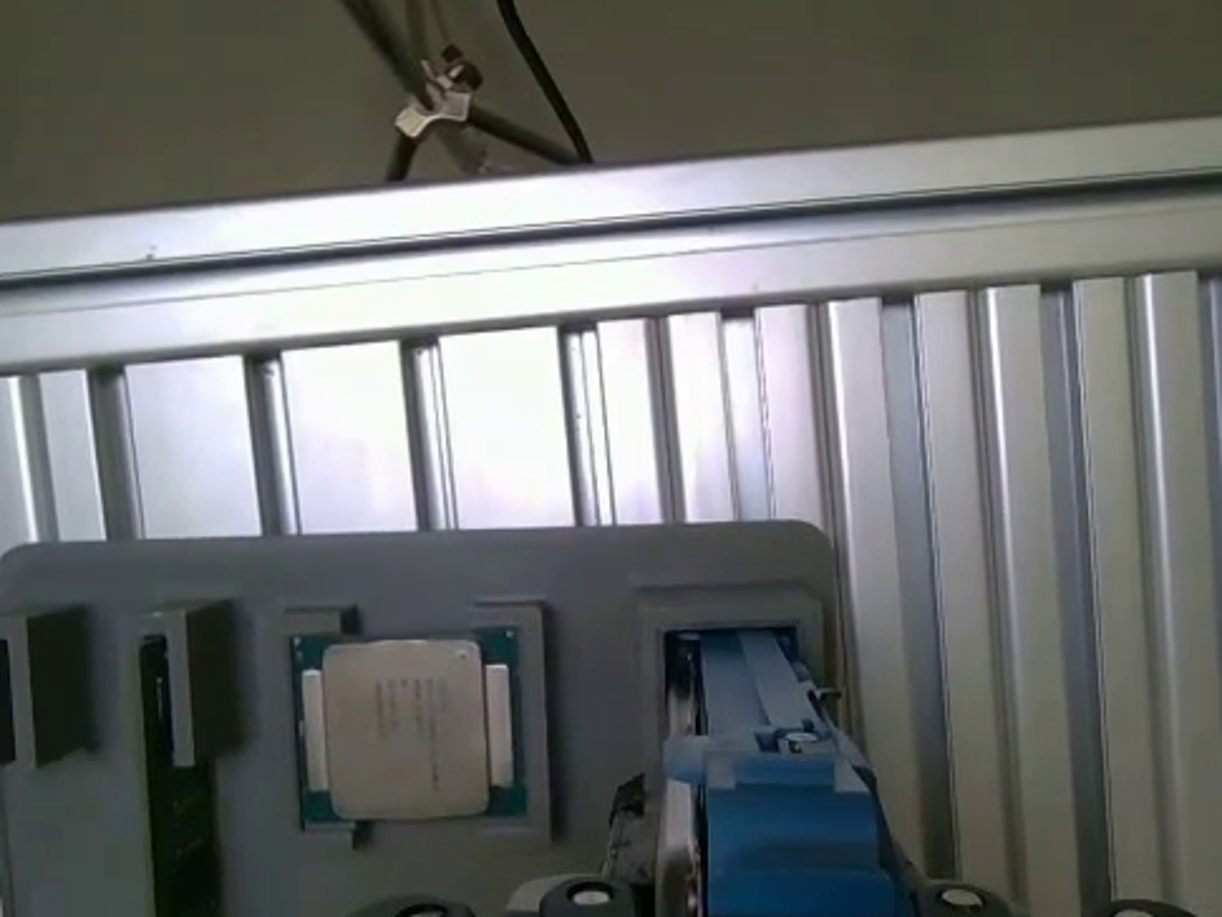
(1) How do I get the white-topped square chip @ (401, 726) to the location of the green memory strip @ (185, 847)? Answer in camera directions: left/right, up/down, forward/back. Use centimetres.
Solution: Left by 5.1 cm, down by 2.9 cm and forward by 0.0 cm
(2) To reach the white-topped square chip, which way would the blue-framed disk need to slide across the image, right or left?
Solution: Left
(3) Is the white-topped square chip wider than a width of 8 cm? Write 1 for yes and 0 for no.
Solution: 0
